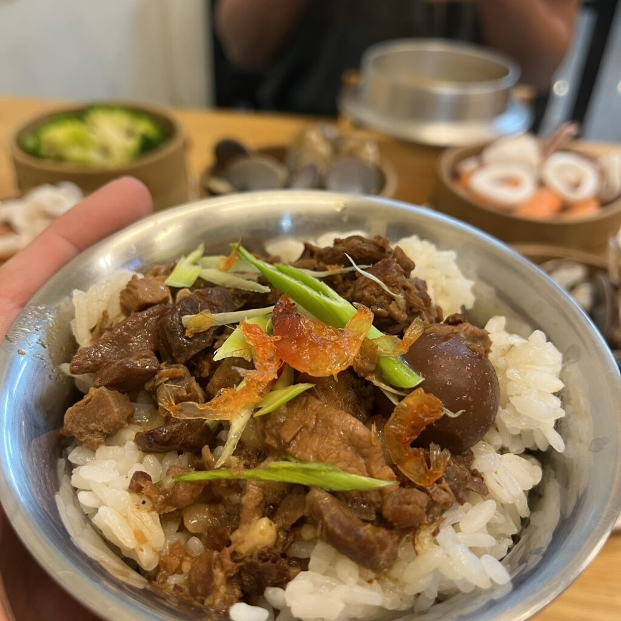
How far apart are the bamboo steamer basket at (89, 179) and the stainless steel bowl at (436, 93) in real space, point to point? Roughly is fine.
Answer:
approx. 31 cm
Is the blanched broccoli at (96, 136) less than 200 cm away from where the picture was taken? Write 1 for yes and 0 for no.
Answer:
1
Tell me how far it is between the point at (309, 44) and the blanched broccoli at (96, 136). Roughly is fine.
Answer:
approx. 41 cm
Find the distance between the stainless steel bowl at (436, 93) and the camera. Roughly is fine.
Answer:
approx. 75 cm
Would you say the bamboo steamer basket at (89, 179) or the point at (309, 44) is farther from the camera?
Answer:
the point at (309, 44)
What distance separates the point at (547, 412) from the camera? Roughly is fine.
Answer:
approx. 39 cm
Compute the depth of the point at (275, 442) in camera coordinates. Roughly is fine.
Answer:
approx. 37 cm
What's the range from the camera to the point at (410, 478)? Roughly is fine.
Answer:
approx. 37 cm
